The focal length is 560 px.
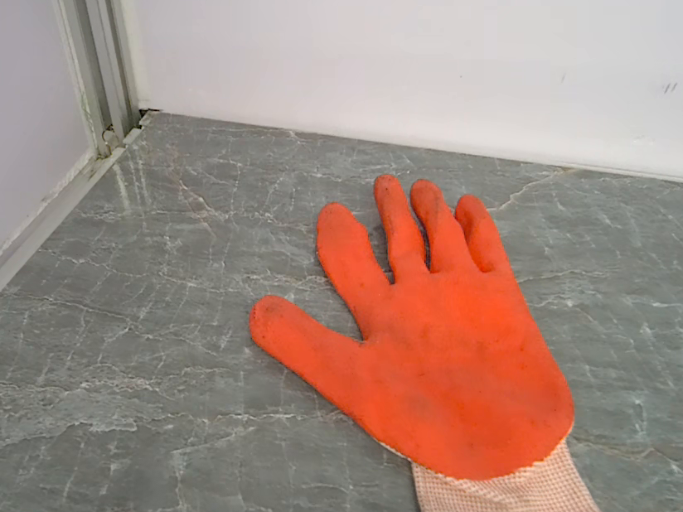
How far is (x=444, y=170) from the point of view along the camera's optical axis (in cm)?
39.8

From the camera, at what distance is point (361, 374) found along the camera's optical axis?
0.244m

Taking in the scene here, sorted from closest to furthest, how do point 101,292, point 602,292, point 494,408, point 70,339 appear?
1. point 494,408
2. point 70,339
3. point 101,292
4. point 602,292

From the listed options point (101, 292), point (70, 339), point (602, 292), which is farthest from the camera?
point (602, 292)

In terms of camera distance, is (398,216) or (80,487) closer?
(80,487)

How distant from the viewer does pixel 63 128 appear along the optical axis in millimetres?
421

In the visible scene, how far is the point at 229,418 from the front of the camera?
0.769 feet

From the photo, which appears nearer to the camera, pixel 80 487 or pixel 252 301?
pixel 80 487

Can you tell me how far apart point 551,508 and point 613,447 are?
4.6 cm

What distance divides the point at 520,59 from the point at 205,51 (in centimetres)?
22.3

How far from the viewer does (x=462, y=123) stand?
17.20 inches

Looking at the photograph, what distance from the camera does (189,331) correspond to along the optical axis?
0.271 m

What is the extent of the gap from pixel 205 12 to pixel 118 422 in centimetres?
30.5

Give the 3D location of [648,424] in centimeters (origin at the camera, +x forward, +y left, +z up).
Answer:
(25.3, -12.9, -7.0)

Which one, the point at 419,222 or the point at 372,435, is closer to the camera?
the point at 372,435

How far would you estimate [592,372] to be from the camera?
272 mm

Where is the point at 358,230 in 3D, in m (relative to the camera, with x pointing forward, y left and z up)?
(0.318, -0.007, 0.011)

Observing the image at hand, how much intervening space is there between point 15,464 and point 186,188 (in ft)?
0.665

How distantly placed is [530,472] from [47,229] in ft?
0.940

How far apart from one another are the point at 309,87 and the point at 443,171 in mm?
123

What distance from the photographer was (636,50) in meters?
0.396

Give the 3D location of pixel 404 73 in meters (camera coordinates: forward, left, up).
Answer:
(0.425, -0.040, 0.117)

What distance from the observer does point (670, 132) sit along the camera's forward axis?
418 mm
